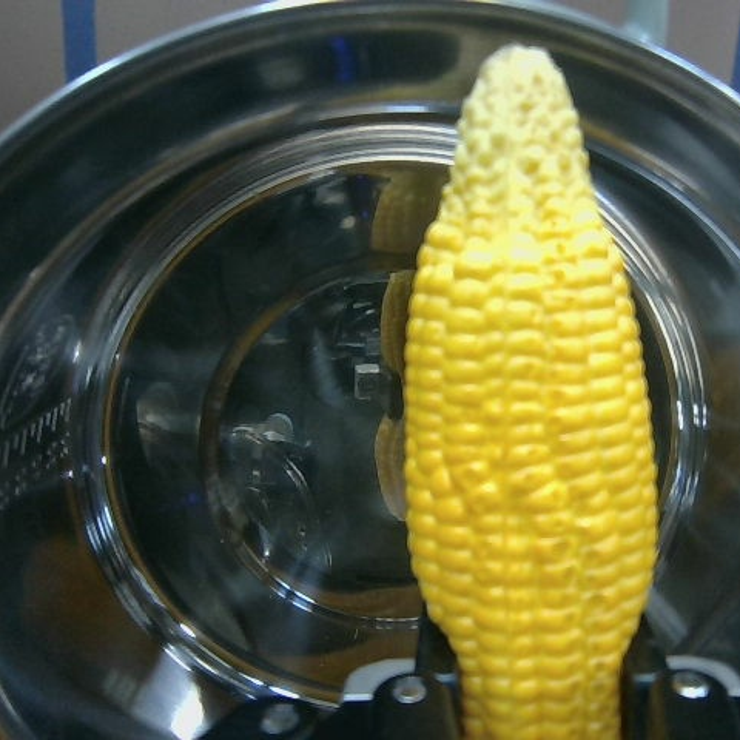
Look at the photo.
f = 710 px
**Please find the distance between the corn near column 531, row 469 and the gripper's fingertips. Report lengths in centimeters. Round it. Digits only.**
6

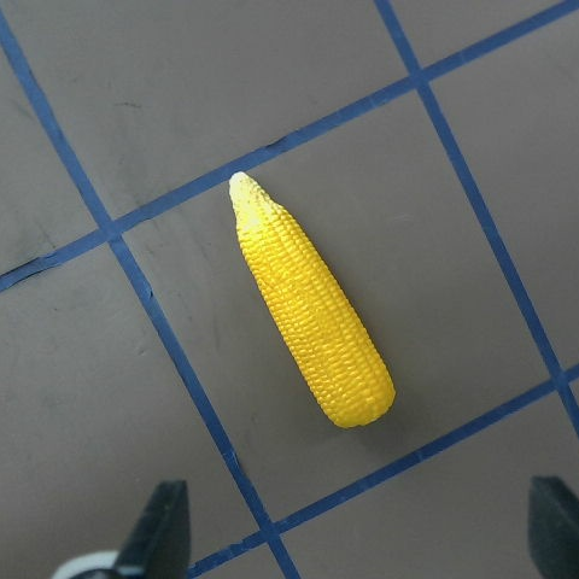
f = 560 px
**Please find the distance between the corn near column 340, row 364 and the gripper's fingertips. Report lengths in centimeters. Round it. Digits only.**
19

